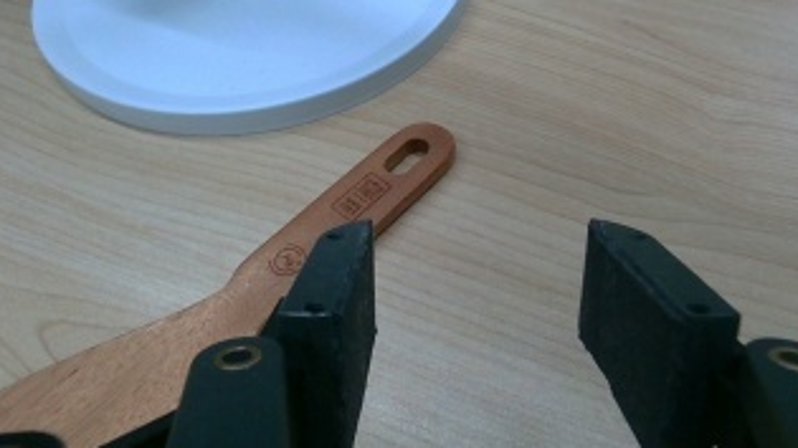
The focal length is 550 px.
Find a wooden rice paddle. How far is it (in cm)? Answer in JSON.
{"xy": [92, 398], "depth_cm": 15.5}
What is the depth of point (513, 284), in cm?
17.9
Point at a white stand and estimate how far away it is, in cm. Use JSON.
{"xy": [206, 36], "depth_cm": 23.9}
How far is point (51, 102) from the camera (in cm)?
23.3
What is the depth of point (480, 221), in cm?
19.3
